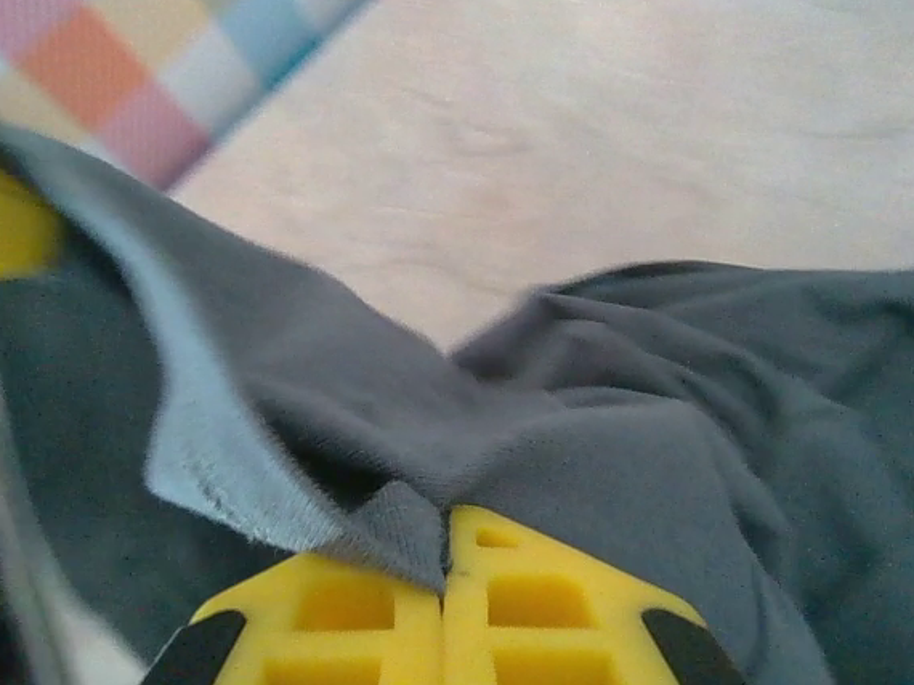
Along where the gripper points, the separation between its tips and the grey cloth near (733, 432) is 15 cm.
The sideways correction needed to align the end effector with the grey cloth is 13 cm right.
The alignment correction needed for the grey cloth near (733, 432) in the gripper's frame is 13 cm right and 10 cm down.
